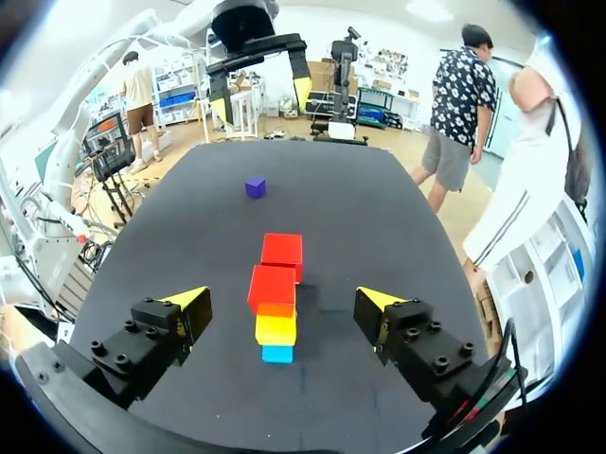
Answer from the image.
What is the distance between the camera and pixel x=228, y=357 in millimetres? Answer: About 181 millimetres.
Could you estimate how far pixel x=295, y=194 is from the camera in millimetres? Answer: About 401 millimetres.
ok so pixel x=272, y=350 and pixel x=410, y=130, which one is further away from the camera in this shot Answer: Pixel x=410, y=130.
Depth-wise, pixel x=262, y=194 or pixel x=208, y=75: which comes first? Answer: Pixel x=208, y=75.
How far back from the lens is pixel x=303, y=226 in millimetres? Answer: About 338 millimetres.
